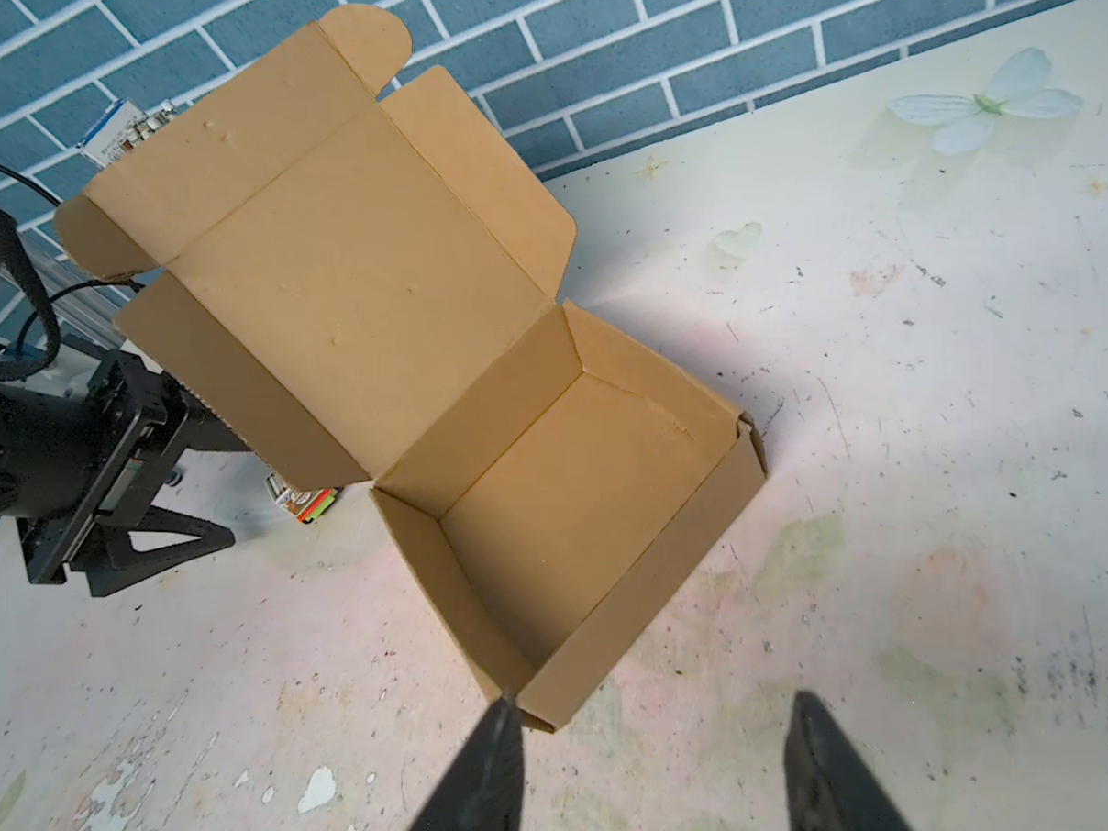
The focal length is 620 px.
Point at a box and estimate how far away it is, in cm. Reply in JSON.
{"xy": [362, 326], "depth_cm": 35.4}
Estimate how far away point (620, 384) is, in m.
0.393
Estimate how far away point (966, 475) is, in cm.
28.8
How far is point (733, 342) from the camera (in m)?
0.386
